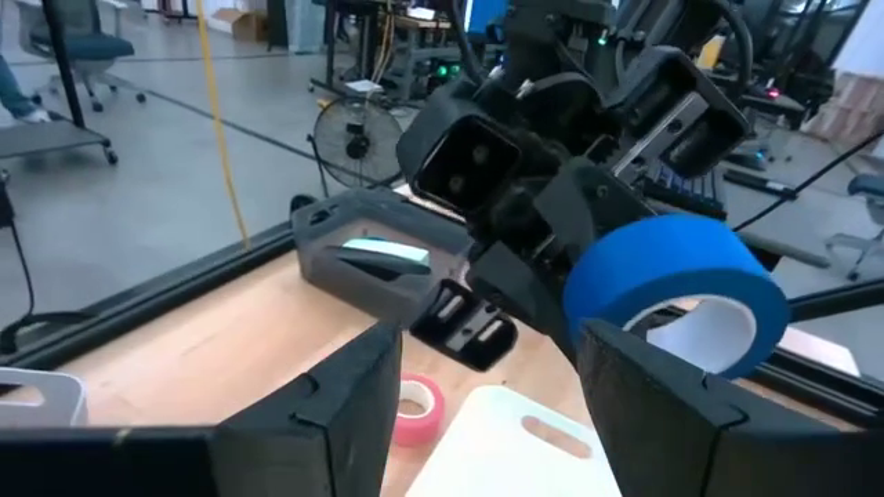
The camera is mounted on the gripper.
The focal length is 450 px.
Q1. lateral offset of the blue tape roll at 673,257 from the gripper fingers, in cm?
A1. Right 5.4 cm

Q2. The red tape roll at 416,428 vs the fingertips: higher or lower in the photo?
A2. Lower

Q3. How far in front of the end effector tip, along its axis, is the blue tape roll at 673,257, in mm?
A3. 21 mm

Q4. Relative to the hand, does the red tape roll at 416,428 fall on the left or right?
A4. Left

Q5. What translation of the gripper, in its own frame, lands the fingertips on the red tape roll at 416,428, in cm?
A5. Left 3.5 cm, down 21.3 cm, forward 20.7 cm

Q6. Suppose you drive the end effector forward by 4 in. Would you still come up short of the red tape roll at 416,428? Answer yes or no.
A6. Yes

